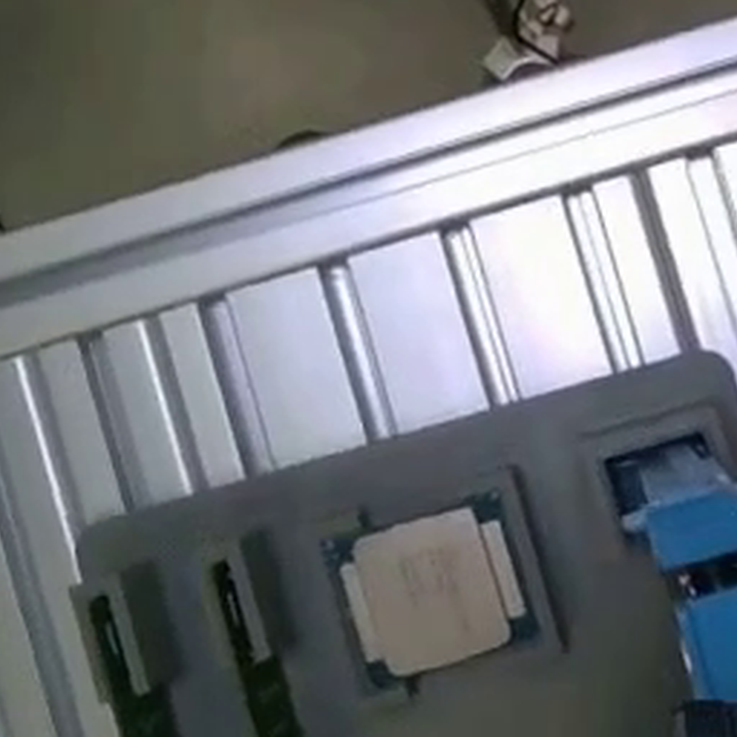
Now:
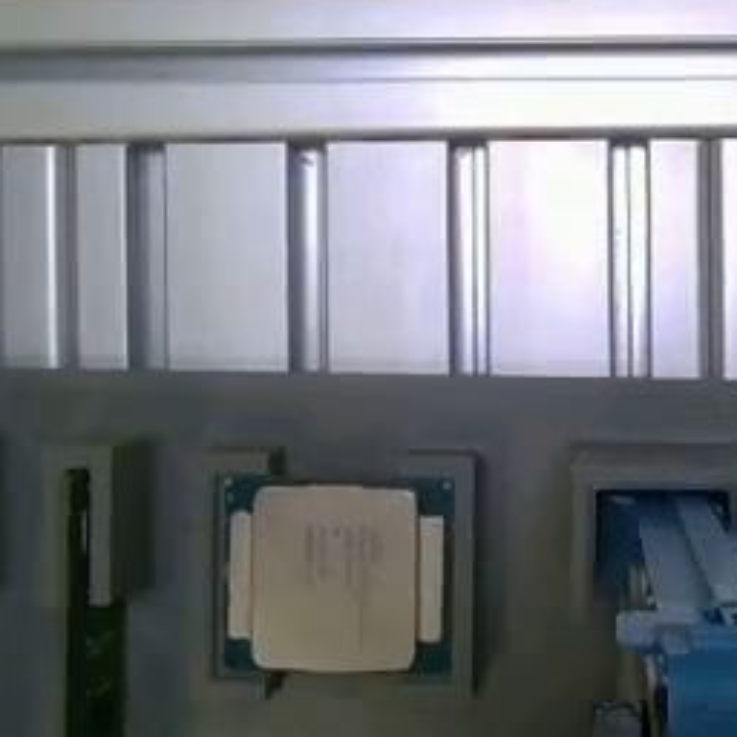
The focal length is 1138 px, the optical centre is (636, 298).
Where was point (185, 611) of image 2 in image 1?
[328, 650]
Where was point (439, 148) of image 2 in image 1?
[432, 237]
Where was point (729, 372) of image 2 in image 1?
[703, 347]
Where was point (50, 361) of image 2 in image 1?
[185, 488]
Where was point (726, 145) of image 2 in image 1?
[652, 171]
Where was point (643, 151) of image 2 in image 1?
[590, 194]
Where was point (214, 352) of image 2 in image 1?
[306, 445]
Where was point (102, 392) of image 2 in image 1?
[222, 503]
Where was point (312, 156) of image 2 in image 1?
[338, 271]
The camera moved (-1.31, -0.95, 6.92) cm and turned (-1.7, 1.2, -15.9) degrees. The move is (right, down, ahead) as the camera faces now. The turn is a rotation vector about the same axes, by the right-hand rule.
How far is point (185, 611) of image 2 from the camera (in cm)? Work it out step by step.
Match in image 1: (328, 650)
Lens distortion: small
With the camera's turn undone = (328, 650) rotated by (1.7, -1.2, 15.9) degrees = (225, 515)
Disparity in y = 515 - 611 = -96 px
Pixels from centre = 515 - 298 = 217 px
Depth = (focal length * move down - pixels from centre * move ahead) / disparity = (1138 * (-0.95) - 217 * 6.92) / (-96) = (-1081.1 - 1501.64) / (-96) = -2582.74 / (-96) = 26.9 cm
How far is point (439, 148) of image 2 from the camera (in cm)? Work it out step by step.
Match in image 1: (432, 237)
Lens distortion: small
With the camera's turn undone = (432, 237) rotated by (1.7, -1.2, 15.9) degrees = (436, 146)
Disparity in x = 436 - 439 = -3 px, too small to triangulate
Depth by eye ≈ 27.9 cm
